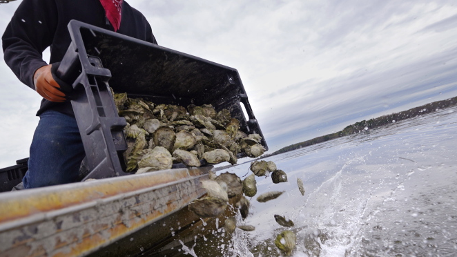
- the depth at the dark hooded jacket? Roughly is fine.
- around 1030 mm
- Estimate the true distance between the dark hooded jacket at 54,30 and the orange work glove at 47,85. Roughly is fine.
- around 377 mm
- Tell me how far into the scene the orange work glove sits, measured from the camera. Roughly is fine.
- around 800 mm
